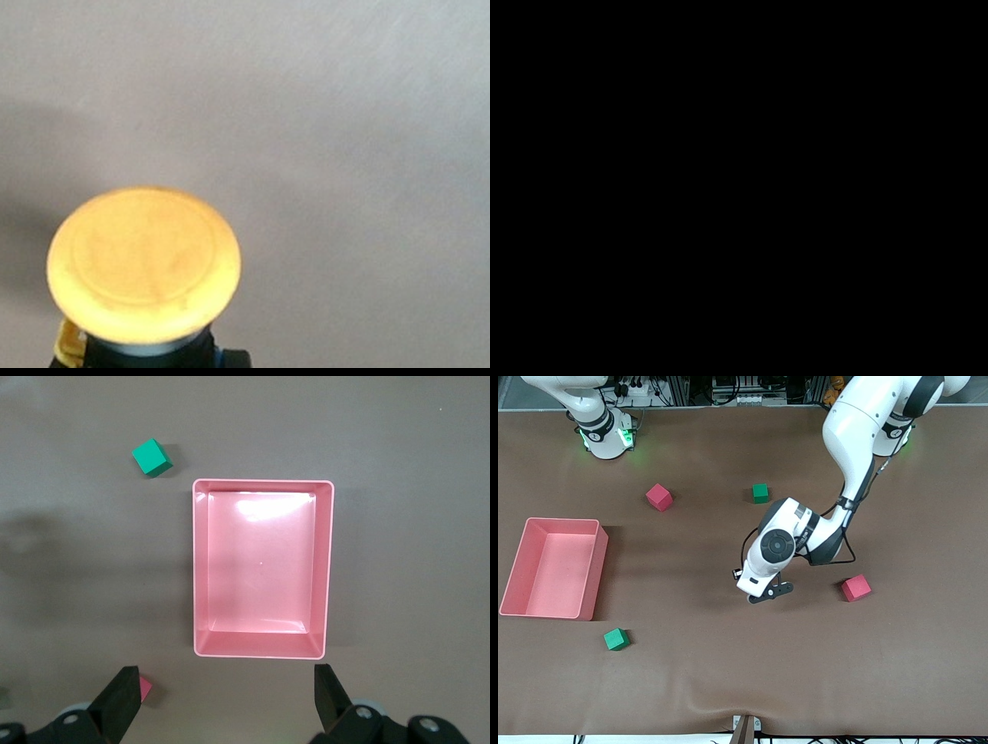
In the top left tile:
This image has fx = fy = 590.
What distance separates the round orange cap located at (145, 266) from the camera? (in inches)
4.3 inches.
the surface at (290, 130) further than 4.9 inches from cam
Yep.
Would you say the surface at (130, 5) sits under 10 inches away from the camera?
Yep.
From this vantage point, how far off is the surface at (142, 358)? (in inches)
4.6 inches.
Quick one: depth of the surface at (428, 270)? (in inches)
9.9 inches.
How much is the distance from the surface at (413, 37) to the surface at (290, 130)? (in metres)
0.055 metres.
